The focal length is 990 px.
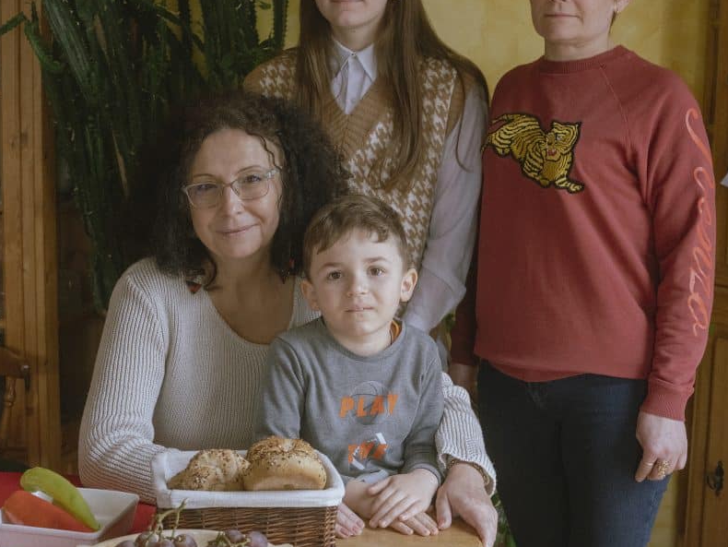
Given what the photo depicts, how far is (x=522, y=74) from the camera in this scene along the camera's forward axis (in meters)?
1.97

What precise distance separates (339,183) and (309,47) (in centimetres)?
41

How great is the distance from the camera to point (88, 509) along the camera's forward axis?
1.29 metres

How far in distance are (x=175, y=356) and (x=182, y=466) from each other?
0.49m

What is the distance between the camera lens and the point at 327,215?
61.0 inches

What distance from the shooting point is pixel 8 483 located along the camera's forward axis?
151 centimetres

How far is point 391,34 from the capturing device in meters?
2.05

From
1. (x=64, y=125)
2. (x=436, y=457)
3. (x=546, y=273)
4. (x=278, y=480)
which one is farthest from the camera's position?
(x=64, y=125)

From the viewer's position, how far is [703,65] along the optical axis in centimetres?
289

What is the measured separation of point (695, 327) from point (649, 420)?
182 millimetres

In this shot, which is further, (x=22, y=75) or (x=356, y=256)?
(x=22, y=75)

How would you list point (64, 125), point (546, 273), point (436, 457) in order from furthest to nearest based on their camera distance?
point (64, 125) → point (546, 273) → point (436, 457)

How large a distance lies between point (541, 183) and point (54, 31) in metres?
1.36

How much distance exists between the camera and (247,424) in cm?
168

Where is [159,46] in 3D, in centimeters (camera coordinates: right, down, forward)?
(-56, -62, 268)

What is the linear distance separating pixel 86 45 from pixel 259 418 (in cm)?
149

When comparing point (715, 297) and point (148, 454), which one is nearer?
point (148, 454)

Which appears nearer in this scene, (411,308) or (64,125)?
(411,308)

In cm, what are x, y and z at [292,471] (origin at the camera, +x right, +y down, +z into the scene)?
(-8, 22, 113)

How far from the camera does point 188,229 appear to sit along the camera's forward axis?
69.4 inches

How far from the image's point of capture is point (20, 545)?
1248mm

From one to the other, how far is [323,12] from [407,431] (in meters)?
0.92

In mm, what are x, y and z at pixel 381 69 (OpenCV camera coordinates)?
(37, -421, 2032)
